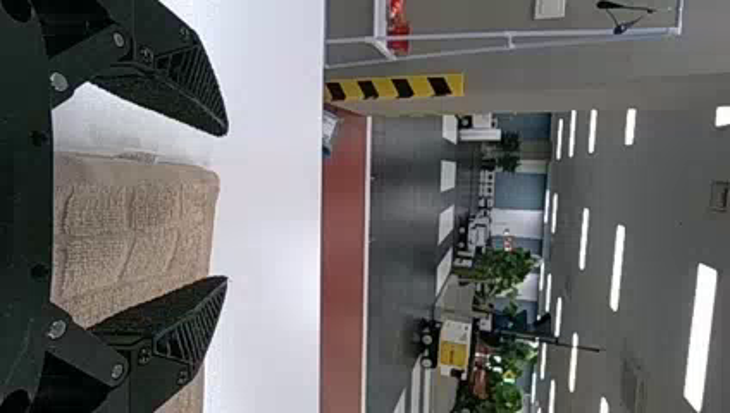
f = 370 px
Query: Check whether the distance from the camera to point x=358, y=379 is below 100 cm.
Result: No.
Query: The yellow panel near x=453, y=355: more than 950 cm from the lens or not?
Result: No.
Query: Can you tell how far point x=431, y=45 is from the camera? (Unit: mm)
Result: About 1770 mm from the camera.
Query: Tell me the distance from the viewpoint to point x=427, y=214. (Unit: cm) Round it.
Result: The camera is 554 cm from point x=427, y=214.
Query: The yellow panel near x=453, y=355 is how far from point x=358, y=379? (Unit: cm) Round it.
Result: Around 258 cm.
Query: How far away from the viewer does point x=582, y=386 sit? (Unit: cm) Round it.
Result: Point x=582, y=386 sits about 698 cm away.
